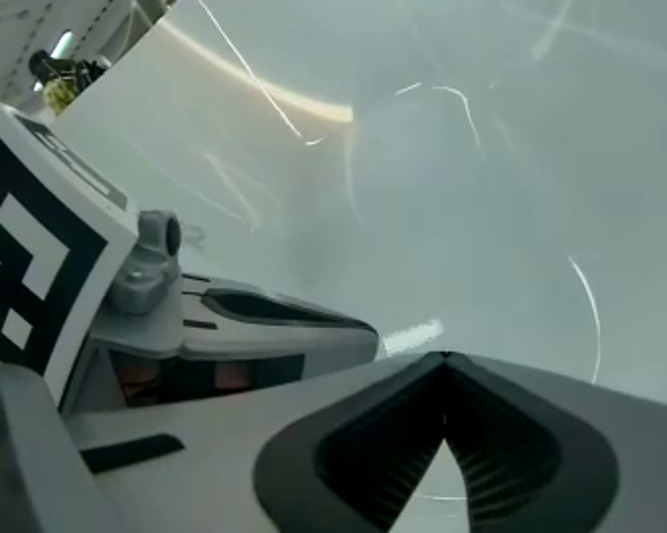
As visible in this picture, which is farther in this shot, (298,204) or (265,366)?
(298,204)

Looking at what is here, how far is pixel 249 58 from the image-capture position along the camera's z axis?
0.683m

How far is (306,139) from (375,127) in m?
0.190

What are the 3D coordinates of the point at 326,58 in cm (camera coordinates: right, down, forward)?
(-5.0, -51.3, 66.2)

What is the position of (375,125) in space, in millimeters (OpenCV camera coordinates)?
(80, -310, 615)

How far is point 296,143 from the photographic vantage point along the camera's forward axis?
2.334 ft

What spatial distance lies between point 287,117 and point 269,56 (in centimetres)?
17.1

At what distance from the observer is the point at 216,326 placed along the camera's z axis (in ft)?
0.434

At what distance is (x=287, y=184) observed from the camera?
649 millimetres

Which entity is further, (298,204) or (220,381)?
(298,204)

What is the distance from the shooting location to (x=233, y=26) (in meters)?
0.646

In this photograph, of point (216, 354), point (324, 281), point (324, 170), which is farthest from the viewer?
point (324, 170)

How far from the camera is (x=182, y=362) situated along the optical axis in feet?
0.371

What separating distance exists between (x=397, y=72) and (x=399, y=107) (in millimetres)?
104

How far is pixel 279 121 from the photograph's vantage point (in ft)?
2.355

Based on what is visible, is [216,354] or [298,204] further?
[298,204]

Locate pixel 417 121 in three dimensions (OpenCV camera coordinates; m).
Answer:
(0.150, -0.280, 0.518)

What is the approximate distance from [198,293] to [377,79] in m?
0.679

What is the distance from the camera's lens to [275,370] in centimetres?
13.2

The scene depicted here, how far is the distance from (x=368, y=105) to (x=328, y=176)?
22.3 cm

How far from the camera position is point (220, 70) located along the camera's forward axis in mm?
666

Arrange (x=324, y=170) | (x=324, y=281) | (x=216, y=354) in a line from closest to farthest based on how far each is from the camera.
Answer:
(x=216, y=354) → (x=324, y=281) → (x=324, y=170)

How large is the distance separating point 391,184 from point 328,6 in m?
0.508
